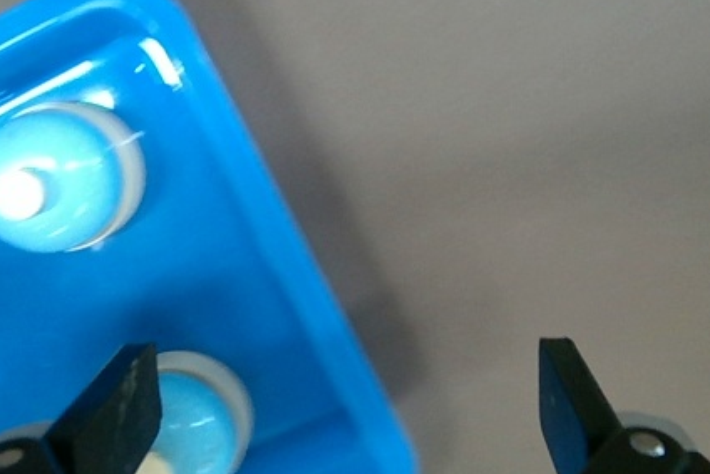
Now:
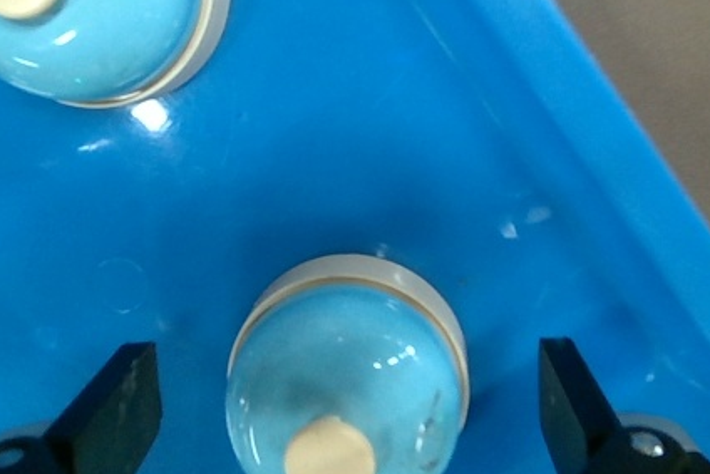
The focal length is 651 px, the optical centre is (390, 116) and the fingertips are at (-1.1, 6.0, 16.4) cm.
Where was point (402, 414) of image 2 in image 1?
[194, 454]
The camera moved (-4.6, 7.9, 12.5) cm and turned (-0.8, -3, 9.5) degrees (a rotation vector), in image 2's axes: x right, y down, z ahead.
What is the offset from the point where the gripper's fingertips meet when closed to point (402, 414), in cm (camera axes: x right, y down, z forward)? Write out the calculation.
Match in image 1: (194, 454)
Lens distortion: small
With the camera's turn undone = (194, 454) rotated by (0.8, 3, -9.5) degrees = (288, 463)
Disparity in x = 288 - 402 = -114 px
Pixels from centre = 288 - 390 = -102 px
Depth = (focal length * move right - pixels from centre * move ahead) / disparity = (651 * (-4.6) - (-102) * 12.5) / (-114) = (-2994.6 - (-1275)) / (-114) = -1719.6 / (-114) = 15.1 cm
Right of the camera = (x - centre x) * depth / focal length = (402 - 390) * 15.1 / 651 = 0.3 cm
Down from the camera = (y - centre y) * depth / focal length = (414 - 116) * 15.1 / 651 = 6.9 cm
From the fingertips = (right, down, depth) - fingertips = (0.3, 6.9, 15.1) - (-1.1, 6.0, 16.4) = (1.4, 0.9, -1.3) cm
Would closing now pinch that exact spot? yes
